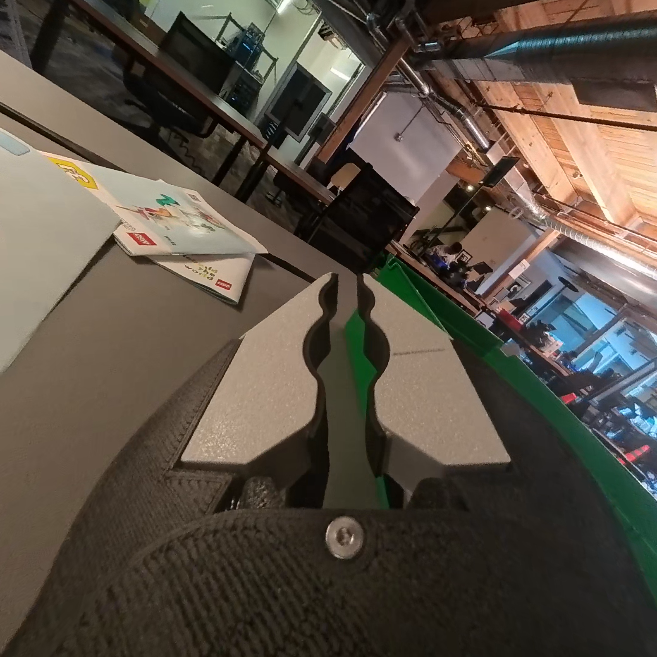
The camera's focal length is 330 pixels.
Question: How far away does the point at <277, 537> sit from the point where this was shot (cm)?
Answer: 5.3 centimetres.

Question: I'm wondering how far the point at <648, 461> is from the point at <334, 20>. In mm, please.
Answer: 7280 millimetres.

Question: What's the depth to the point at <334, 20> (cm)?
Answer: 456.1 centimetres.

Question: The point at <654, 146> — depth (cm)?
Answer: 311.6 centimetres.

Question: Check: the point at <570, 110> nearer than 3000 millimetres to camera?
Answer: No.

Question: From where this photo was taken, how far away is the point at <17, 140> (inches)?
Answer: 8.5 inches.

